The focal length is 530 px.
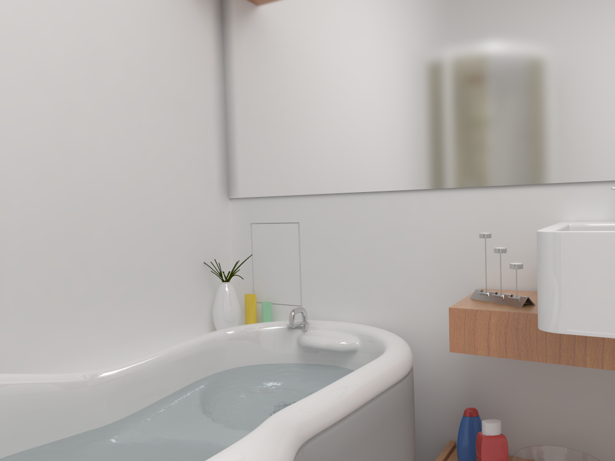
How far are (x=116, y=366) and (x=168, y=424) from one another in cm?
22

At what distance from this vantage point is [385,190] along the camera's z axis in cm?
190

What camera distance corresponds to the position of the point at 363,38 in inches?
75.2

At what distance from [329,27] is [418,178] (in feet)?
2.18

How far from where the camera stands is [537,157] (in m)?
1.63

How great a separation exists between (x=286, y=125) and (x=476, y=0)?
804 millimetres

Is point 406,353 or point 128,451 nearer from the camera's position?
point 128,451

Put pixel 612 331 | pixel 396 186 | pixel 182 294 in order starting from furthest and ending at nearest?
1. pixel 182 294
2. pixel 396 186
3. pixel 612 331

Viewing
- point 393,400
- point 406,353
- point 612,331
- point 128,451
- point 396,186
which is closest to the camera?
point 612,331

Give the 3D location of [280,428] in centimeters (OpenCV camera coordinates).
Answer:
(-5, 37, 99)

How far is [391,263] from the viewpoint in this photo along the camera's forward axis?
1.91m

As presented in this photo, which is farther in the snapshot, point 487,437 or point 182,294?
point 182,294

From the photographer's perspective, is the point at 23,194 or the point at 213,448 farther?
the point at 23,194

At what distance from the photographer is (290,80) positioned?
6.81 ft

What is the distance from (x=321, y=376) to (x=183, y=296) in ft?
2.04

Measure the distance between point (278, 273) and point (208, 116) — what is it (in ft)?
2.28

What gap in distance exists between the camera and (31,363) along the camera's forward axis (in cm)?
151

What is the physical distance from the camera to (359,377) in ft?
4.38

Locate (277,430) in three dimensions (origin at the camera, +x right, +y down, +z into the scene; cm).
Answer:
(-5, 36, 96)

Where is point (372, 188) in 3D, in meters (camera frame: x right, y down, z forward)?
(0.23, -0.15, 1.92)

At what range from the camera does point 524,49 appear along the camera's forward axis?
1.64 m

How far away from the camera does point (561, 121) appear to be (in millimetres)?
1595

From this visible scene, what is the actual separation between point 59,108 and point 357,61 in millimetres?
1009
